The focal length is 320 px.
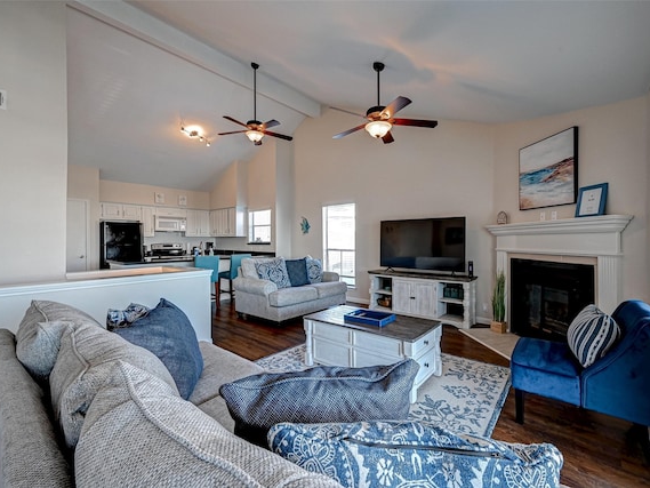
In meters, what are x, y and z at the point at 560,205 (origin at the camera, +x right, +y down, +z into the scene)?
(2.58, -0.43, 3.40)

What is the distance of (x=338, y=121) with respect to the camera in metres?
6.08

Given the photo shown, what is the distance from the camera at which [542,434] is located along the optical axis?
1963 mm

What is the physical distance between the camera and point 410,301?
15.4ft

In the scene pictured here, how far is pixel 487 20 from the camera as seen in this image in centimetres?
214

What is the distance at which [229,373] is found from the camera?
1.76 meters

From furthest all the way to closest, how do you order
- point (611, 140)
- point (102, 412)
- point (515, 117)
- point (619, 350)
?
point (515, 117) > point (611, 140) > point (619, 350) > point (102, 412)

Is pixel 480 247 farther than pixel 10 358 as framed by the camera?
Yes

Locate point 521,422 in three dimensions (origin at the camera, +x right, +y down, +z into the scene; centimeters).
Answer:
(131, 119, 208)

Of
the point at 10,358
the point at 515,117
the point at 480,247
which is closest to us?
the point at 10,358

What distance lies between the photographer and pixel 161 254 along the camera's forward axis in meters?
7.45

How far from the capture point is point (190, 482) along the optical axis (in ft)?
1.46

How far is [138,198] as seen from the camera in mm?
7103

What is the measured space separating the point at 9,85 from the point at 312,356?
11.9ft

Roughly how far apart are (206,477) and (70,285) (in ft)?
9.62

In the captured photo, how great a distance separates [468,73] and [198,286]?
3.48 m

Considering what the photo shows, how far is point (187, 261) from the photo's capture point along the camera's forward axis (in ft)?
21.7

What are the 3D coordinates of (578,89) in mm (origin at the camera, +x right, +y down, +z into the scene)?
(2270, -1379, 2773)

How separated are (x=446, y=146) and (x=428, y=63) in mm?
1949

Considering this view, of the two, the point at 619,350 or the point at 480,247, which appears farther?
the point at 480,247

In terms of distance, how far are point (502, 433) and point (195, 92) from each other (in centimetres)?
583

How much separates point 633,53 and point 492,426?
9.04ft

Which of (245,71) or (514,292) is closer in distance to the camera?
(514,292)
